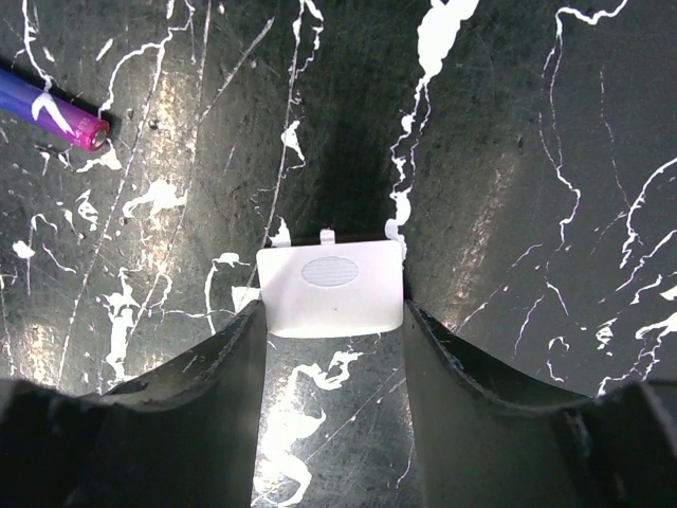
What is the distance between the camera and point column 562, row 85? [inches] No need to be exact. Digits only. 5
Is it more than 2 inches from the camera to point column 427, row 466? yes
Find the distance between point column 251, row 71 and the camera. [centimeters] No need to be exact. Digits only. 12
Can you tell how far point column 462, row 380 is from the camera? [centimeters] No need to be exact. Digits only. 8
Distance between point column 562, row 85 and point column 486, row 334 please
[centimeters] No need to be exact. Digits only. 9
